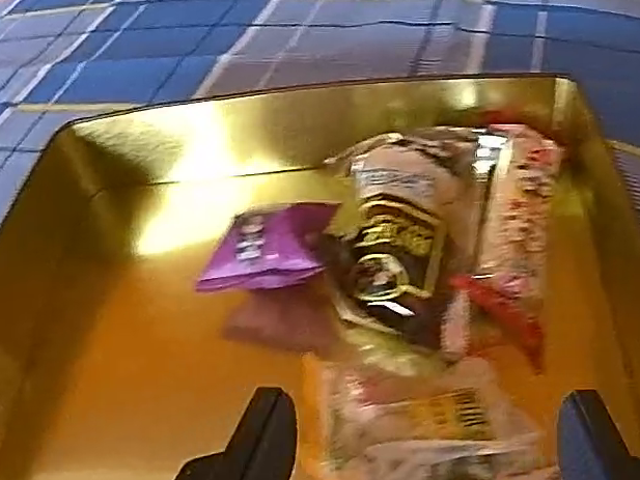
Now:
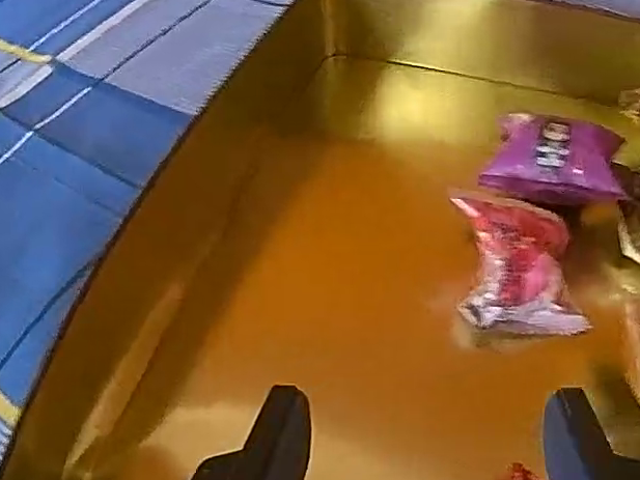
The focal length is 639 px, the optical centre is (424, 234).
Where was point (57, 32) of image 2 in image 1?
out of view
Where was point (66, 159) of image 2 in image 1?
out of view
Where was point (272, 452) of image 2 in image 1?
on the gripper
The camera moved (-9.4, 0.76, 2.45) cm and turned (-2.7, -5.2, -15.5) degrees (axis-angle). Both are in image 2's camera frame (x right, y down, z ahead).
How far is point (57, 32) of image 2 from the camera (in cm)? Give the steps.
Same point in image 1: out of view, so can't triangulate
Depth ≈ 34.2 cm
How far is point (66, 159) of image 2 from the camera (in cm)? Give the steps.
Same point in image 1: out of view, so can't triangulate
Depth ≈ 26.8 cm
